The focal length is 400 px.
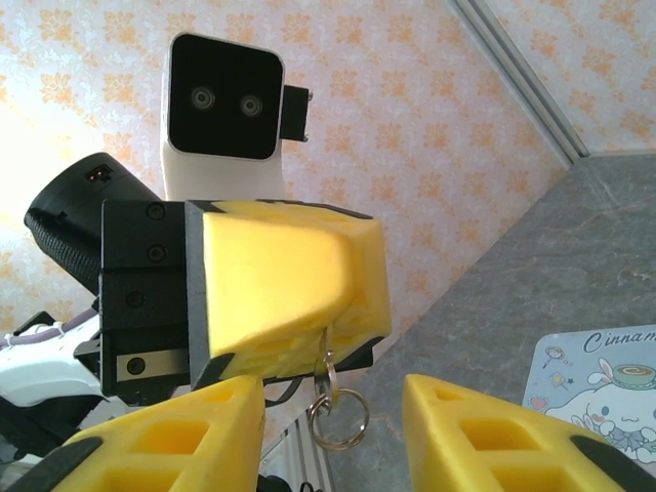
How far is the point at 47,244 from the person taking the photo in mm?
211

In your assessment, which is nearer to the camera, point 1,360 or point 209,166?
point 209,166

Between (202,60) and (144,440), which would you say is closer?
(144,440)

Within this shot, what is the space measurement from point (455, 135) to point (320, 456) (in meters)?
0.624

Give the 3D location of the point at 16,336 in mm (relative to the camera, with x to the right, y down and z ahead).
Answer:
(-294, 88, 370)

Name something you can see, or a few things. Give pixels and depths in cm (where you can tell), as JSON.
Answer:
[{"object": "small wire ring", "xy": [338, 415]}, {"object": "tin", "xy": [595, 374], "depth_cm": 34.3}]

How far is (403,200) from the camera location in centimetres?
76.6

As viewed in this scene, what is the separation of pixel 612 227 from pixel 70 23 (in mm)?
870

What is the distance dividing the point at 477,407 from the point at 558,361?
1.202ft

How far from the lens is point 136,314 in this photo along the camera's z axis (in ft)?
0.444

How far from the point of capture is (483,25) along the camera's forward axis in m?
0.713

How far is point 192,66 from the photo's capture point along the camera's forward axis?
5.60 inches

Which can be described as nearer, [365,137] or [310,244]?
[310,244]

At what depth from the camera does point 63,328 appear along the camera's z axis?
0.328 meters

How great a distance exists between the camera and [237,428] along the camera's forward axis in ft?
0.233

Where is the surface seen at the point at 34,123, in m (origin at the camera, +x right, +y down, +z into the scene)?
(-0.474, -0.190, 0.631)

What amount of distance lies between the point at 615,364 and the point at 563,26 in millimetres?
536

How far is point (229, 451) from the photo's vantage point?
0.066m
